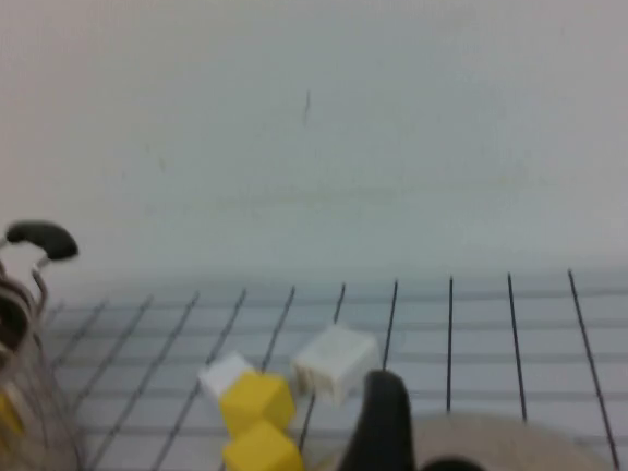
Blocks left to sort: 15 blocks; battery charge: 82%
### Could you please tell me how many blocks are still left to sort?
15 blocks

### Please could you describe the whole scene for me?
The view is slightly blurry and shows a pale surface marked with a dark grid, with a plain pale wall behind it. Some small yellow and white blocks sit near the middle, with a blurry dark shape close to the camera in front of them. At the left edge there is a partly visible object with a dark, rounded piece at its top.

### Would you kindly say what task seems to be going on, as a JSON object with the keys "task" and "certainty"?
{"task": "possibly handling or sorting small blocks on a gridded surface", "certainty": "low"}

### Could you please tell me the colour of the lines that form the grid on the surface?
Black or dark grey

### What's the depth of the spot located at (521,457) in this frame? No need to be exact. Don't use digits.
Thirty-seven centimetres

